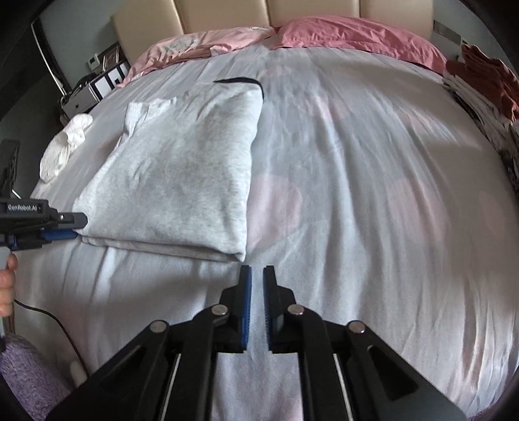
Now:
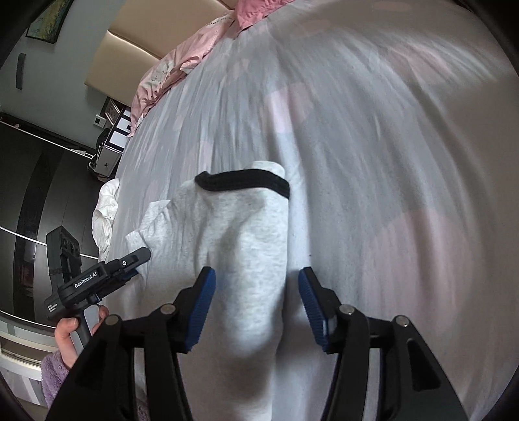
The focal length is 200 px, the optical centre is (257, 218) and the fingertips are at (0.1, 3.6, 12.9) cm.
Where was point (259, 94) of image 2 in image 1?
[304, 92]
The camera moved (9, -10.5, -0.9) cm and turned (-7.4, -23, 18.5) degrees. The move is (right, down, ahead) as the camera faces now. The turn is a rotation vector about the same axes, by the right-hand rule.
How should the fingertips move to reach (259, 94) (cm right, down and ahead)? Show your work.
In image 1: (304, 92)
Lens distortion: too large to triangulate
Depth by eye ≈ 20.6 cm
Right of the camera ≈ 0.3 cm
Down from the camera ≈ -15.0 cm
From the fingertips = (right, down, depth) − fingertips = (0.3, -15.0, 20.6) − (0.1, 3.6, 12.9) = (0.2, -18.6, 7.7) cm
Would closing now pinch that exact spot? no
